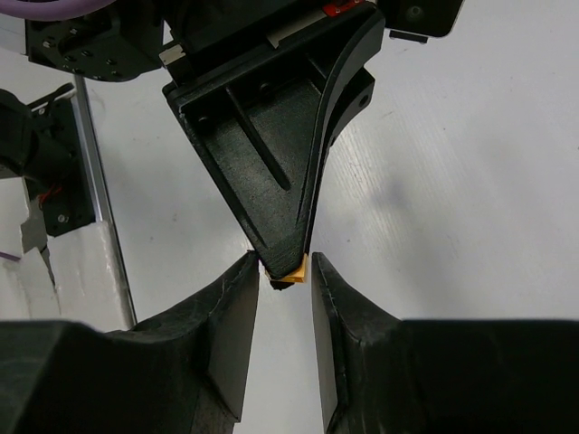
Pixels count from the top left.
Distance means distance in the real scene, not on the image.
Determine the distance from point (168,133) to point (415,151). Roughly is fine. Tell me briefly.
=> Close to 323 mm.
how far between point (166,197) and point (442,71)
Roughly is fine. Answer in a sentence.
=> It comes to 380 mm.
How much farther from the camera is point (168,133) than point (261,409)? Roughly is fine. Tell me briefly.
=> By about 91 mm.
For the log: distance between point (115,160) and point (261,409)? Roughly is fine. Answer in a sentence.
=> I'd say 374 mm.
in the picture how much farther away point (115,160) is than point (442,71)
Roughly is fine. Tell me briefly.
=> Around 67 mm deeper.
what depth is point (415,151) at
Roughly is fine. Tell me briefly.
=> About 413 mm.
